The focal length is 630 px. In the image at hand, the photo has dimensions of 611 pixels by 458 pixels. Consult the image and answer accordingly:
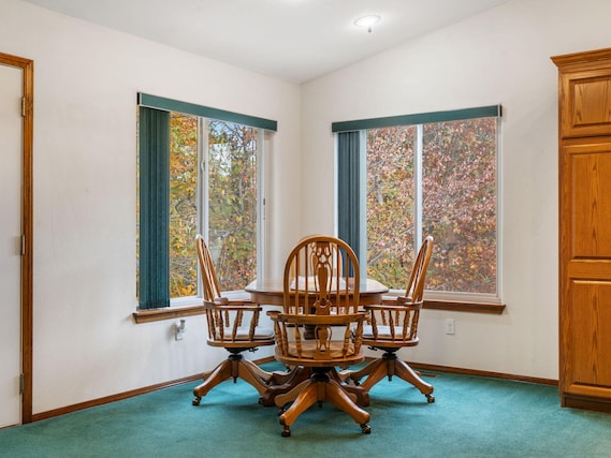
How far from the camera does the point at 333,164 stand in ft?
17.1

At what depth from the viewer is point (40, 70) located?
3491 millimetres

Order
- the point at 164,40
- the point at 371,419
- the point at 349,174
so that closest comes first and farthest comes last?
the point at 371,419 → the point at 164,40 → the point at 349,174

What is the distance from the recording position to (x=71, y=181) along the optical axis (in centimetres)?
365

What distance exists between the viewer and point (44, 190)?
3507mm

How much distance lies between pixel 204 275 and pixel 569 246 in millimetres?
2124

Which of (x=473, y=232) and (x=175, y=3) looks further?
(x=473, y=232)

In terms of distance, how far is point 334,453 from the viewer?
2902 mm

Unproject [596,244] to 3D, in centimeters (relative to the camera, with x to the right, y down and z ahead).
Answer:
(165, 9, 353)

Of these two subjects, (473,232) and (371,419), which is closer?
(371,419)

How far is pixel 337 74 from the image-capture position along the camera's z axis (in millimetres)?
5192

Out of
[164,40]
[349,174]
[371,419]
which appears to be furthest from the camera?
[349,174]

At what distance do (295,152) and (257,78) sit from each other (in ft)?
2.36

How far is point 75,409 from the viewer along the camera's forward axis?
3.63 meters

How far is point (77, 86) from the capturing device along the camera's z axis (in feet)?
12.1

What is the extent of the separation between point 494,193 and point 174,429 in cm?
273

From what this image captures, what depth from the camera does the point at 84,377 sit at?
12.1 feet

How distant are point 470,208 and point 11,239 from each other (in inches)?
120

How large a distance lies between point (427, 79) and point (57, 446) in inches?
137

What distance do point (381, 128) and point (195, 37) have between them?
1626 millimetres

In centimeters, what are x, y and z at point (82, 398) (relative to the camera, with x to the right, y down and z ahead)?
(-130, 99, 368)

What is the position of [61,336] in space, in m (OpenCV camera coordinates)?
(-1.38, 0.61, 3.58)

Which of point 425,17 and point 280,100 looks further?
point 280,100
